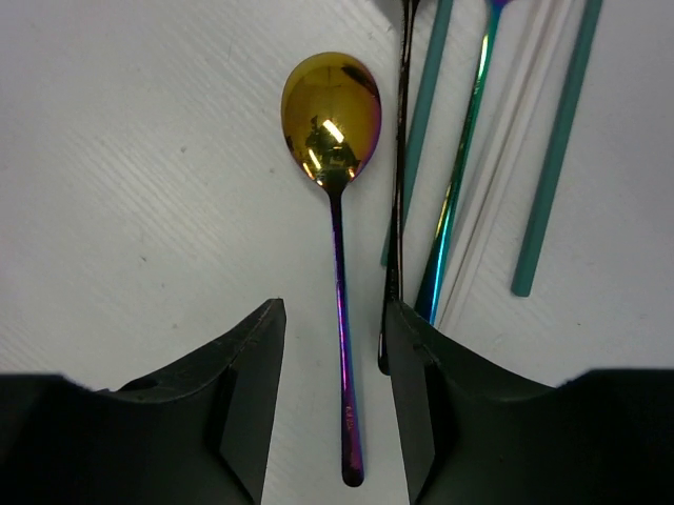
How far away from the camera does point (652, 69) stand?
0.162 metres

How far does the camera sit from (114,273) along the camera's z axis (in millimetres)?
192

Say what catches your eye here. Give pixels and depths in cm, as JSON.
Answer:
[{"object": "rainbow spoon", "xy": [330, 116], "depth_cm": 15.6}, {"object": "black utensil", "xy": [398, 211], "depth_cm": 17.5}]

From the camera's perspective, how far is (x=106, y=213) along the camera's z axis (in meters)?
0.186

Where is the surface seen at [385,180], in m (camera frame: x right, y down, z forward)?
(0.022, -0.030, 0.177)

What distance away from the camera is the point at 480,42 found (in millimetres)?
162

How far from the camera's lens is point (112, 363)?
0.667ft

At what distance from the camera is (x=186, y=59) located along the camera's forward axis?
0.169 meters

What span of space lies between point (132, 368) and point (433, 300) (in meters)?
0.149

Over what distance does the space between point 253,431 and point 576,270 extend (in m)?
0.155

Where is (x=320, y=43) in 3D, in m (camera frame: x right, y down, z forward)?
(-0.005, -0.083, 0.166)

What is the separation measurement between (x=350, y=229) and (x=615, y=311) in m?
0.126

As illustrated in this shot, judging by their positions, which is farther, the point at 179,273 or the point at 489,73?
the point at 179,273

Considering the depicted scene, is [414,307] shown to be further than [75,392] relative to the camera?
Yes

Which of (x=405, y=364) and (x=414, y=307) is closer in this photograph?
(x=405, y=364)

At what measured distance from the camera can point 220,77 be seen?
17.0 cm

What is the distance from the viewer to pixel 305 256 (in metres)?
0.186

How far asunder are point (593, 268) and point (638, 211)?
0.030 metres
